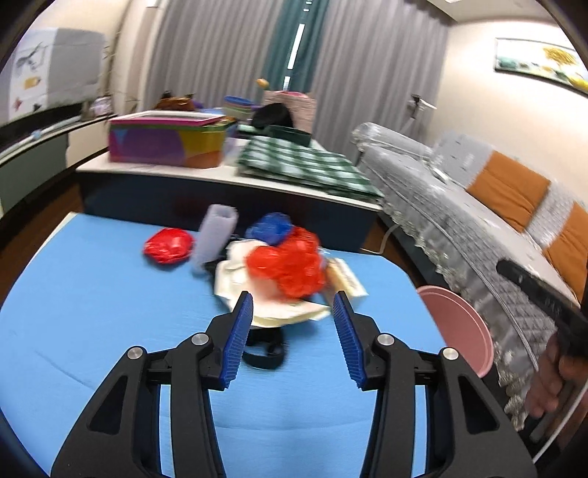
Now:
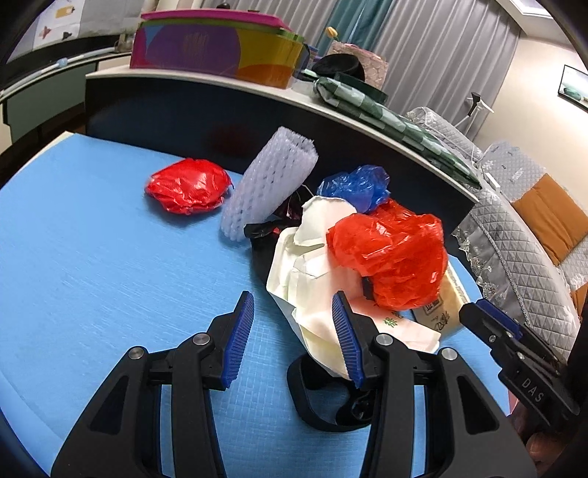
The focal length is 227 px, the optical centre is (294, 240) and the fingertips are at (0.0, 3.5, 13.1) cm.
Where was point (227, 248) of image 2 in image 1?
[197, 279]
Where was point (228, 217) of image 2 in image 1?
[195, 260]
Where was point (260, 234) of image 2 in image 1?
[213, 267]
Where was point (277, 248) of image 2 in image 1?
[217, 272]
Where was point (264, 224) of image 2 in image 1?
[215, 261]
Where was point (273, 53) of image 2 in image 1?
[204, 145]
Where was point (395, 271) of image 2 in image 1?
[286, 273]
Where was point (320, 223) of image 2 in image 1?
[239, 255]
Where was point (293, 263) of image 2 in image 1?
[229, 278]
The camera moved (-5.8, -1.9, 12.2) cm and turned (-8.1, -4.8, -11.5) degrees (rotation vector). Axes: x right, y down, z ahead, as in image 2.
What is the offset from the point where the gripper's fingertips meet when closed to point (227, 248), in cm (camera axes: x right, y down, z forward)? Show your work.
Match in image 1: (197, 279)
Lens distortion: too large to triangulate
Depth ≈ 17.4 cm
Right of the camera ≈ -5.3 cm
Down from the camera ≈ 0.6 cm
From the fingertips = (right, down, depth) − fingertips = (-5.3, 0.6, 17.4) − (0.0, 3.5, 13.1) = (-5.3, -2.9, 4.3) cm
Between the fingers? no
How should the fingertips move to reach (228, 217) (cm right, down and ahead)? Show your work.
Match in image 1: (195, 260)
Lens distortion: too large to triangulate
Depth ≈ 16.8 cm
Right of the camera = (x − centre x) × depth ÷ focal length = (228 − 294) × 16.8 ÷ 227 = -4.9 cm
Down from the camera = (y − centre y) × depth ÷ focal length = (217 − 240) × 16.8 ÷ 227 = -1.7 cm
From the fingertips = (right, down, depth) − fingertips = (-4.9, -1.7, 16.8) − (0.0, 3.5, 13.1) = (-4.9, -5.2, 3.7) cm
Between the fingers? no
